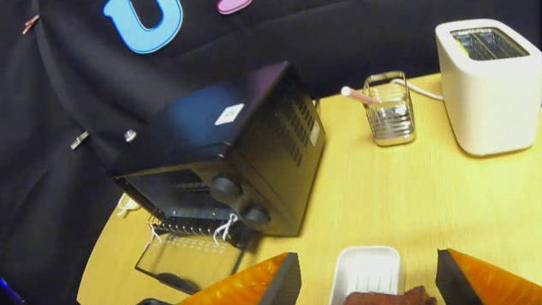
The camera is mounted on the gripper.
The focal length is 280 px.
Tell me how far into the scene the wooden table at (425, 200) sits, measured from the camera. 12.5 inches
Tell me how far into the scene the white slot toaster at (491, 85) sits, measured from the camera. 9.0 inches
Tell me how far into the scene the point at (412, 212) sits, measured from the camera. 12.5 inches
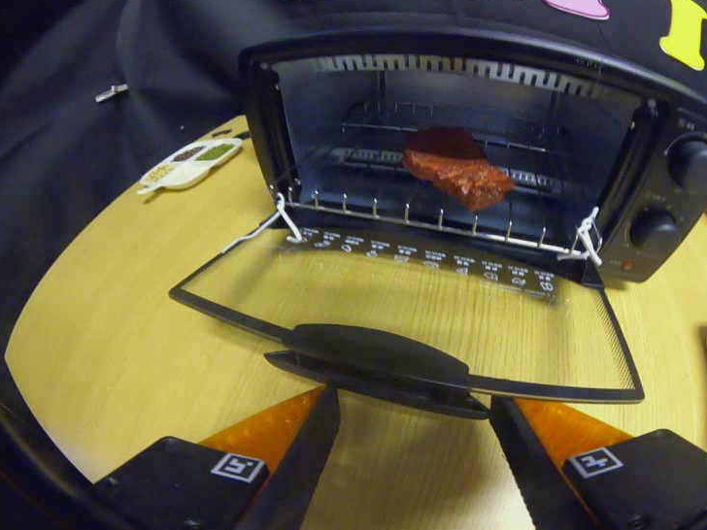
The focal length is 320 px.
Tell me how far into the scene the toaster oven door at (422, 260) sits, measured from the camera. 9.8 inches
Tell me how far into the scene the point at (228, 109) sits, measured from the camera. 26.8 inches
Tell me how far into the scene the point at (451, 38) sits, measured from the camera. 4.7 inches
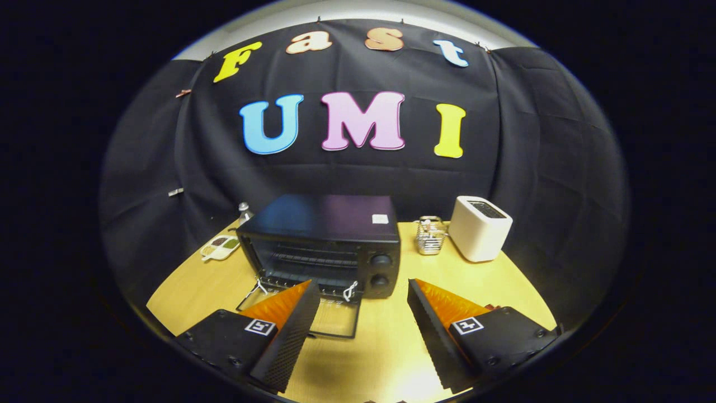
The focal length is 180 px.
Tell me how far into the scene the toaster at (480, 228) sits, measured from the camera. 16.3 inches
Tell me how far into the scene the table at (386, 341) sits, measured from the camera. 9.8 inches
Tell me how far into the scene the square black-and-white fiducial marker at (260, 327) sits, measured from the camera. 2.4 inches
